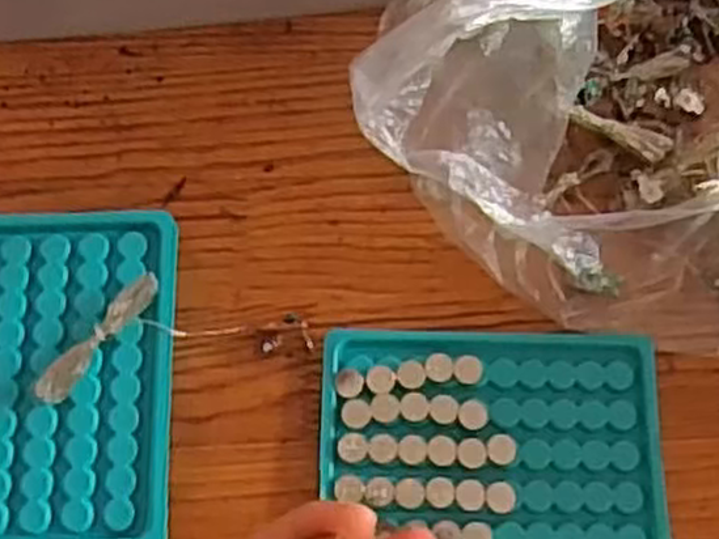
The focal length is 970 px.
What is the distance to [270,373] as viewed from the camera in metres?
0.393

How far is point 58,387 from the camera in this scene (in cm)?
37.1

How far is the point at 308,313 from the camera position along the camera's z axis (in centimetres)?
39.9

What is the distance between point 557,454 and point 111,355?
177mm

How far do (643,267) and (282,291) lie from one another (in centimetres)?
14.8

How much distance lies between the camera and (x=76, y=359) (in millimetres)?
371

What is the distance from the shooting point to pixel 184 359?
1.289 feet

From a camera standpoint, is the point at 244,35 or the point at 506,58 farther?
the point at 244,35

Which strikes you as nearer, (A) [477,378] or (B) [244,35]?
(A) [477,378]

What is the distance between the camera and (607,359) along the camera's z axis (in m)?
0.393

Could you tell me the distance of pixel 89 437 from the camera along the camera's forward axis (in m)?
0.370

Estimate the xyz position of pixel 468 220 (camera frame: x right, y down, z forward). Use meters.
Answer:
(0.044, -0.020, 0.388)

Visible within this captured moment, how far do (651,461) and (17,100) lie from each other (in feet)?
1.005

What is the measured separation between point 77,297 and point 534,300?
7.13 inches

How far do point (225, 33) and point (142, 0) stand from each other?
0.129 feet

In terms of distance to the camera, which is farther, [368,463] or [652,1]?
[652,1]

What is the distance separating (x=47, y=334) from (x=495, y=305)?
178 millimetres

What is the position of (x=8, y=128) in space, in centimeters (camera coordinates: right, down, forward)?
(-15.3, -6.1, 42.2)

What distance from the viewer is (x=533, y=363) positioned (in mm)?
392

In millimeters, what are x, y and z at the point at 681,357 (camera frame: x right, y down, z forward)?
(131, 36, 397)

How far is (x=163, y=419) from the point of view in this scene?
1.237 ft
